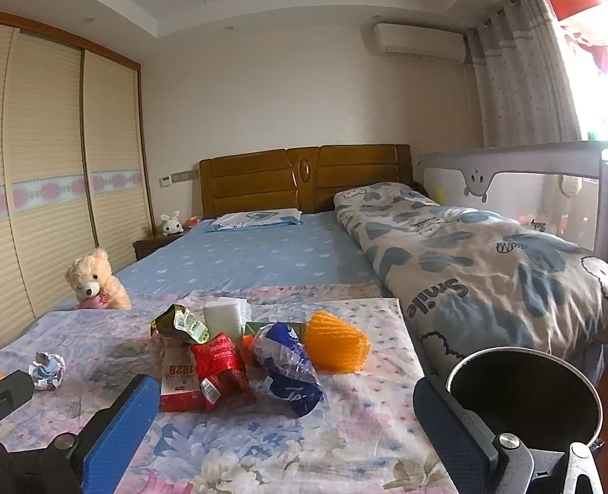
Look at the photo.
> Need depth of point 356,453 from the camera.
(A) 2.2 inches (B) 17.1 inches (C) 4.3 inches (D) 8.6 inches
(D) 8.6 inches
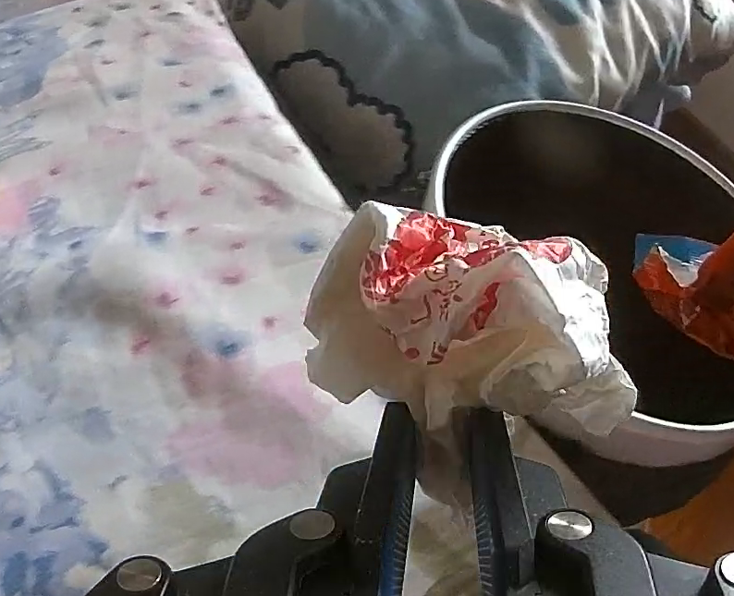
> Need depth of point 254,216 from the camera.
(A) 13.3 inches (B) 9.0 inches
(B) 9.0 inches
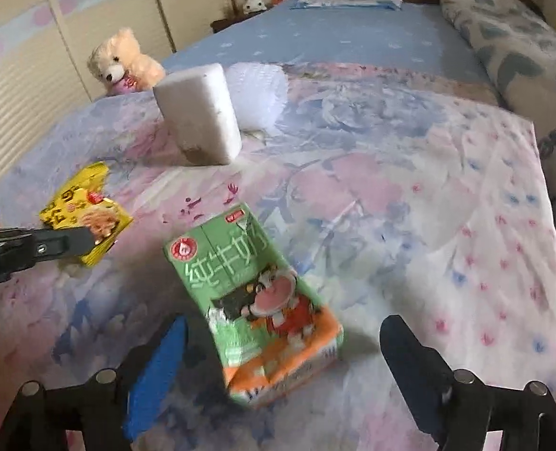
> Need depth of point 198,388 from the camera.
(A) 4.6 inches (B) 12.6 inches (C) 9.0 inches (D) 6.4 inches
(A) 4.6 inches
